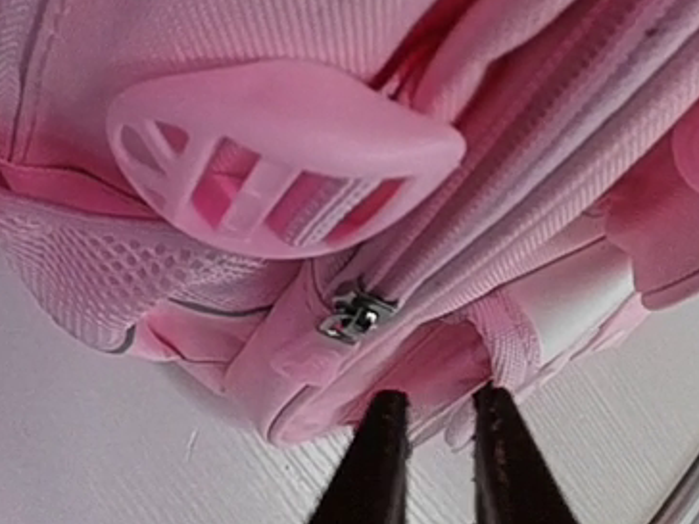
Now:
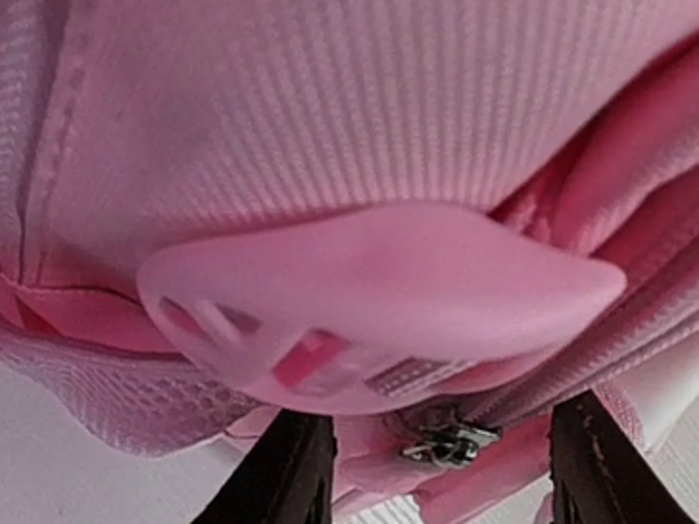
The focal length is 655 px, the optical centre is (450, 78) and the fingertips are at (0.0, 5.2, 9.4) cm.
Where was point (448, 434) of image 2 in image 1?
[354, 307]
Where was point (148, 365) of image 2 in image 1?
[107, 220]
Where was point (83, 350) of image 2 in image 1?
[55, 206]
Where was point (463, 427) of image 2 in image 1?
[366, 298]
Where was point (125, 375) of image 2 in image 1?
[88, 232]
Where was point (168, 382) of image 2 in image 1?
[124, 247]
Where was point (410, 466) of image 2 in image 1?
[326, 343]
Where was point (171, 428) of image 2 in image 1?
[119, 296]
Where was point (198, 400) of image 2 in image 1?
[148, 266]
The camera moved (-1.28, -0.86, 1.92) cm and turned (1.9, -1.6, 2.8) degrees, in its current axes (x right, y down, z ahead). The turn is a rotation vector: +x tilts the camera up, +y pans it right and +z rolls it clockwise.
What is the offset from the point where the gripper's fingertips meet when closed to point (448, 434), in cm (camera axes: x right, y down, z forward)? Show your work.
Match in image 1: (354, 307)
Lens distortion: too large to triangulate
Depth: about 8.5 cm
Right of the camera: about 0.0 cm
Down from the camera: about 5.2 cm
From the fingertips = (right, down, depth) - fingertips = (0.0, 5.2, 8.5) - (0.0, 5.2, 9.4) = (0.0, 0.0, -0.9) cm
Is that point where the fingertips would close? yes
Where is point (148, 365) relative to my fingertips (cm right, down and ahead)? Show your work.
Match in image 1: (107, 220)
Lens distortion: too large to triangulate
Depth: about 7.4 cm
Right of the camera: about -4.0 cm
Down from the camera: about 3.8 cm
From the fingertips = (right, down, depth) - fingertips = (-4.0, 3.8, 7.4) - (0.0, 5.2, 9.4) = (-4.0, -1.4, -2.0) cm
Is that point where the fingertips would close? no
